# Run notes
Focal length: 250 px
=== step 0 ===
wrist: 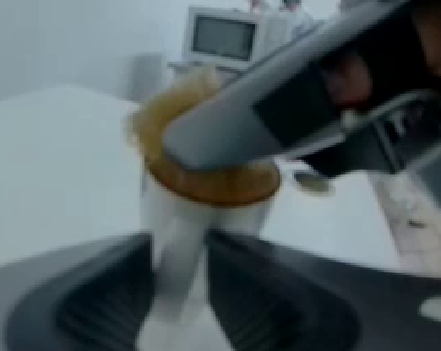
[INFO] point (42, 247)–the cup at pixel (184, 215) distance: 13.9 cm.
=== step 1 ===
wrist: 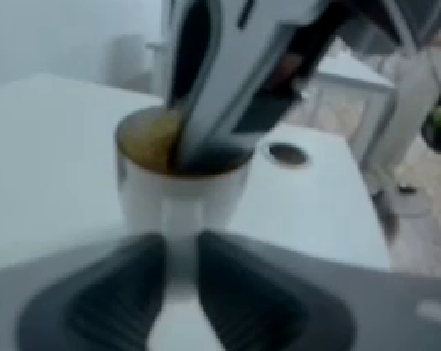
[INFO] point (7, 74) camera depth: 49.7 cm.
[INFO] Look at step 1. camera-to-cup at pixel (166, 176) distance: 11.5 cm.
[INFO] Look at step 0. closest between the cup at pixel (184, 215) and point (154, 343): The cup at pixel (184, 215).
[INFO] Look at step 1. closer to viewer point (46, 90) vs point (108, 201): Point (108, 201).
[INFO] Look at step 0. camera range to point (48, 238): 17.7 cm.
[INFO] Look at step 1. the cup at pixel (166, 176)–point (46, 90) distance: 39.6 cm.
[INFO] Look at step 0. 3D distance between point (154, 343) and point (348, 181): 30.7 cm.
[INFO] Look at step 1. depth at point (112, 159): 25.8 cm.
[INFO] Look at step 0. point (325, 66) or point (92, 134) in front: Point (325, 66).
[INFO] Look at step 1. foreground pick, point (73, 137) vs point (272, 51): Point (272, 51).
